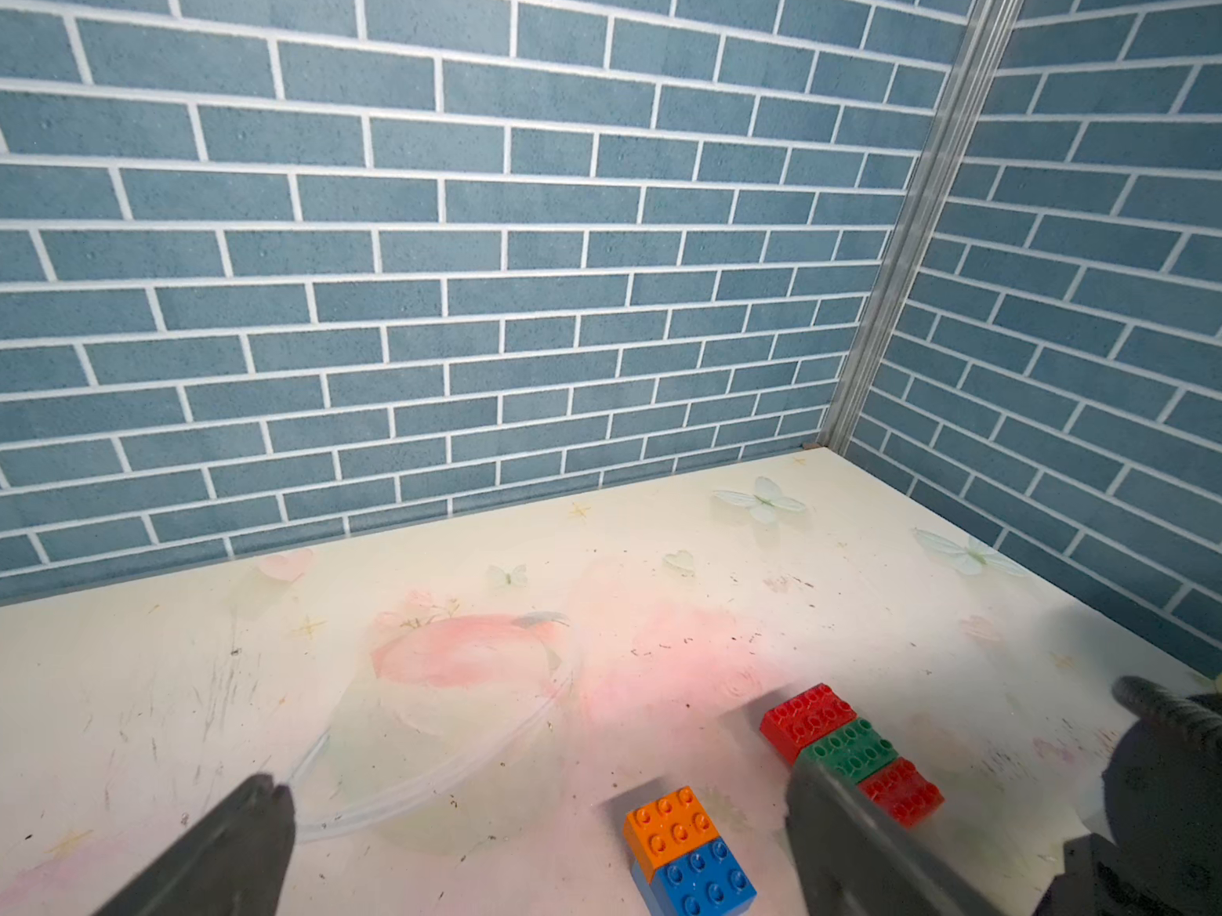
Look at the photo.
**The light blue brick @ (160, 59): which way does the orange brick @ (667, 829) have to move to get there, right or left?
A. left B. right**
A.

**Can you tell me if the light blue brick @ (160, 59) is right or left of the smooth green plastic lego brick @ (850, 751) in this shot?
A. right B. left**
B.

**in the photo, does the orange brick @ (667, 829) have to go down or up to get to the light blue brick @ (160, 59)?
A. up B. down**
A.

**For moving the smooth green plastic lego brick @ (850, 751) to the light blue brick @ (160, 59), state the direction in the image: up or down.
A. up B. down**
A.

